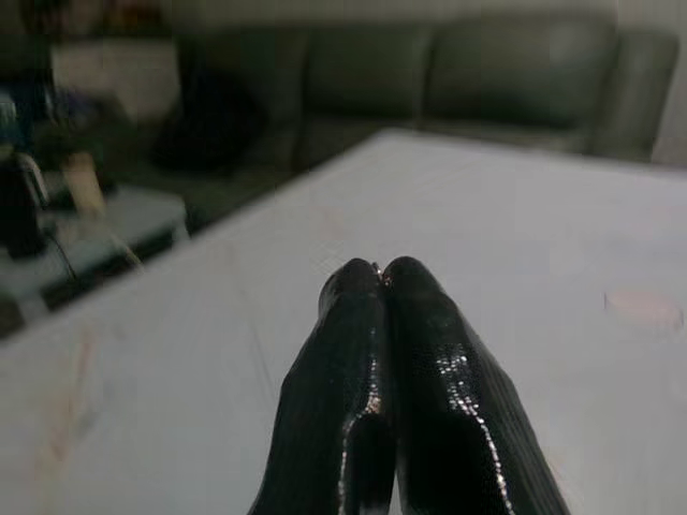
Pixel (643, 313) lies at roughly 32.5 cm from the camera.
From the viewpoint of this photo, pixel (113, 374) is 27.7 cm away.
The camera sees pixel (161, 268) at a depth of 39.3 cm.
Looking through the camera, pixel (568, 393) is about 25.8 cm away.
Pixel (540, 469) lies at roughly 5.8 cm from the camera.
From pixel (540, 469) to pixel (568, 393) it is 23.3 cm.
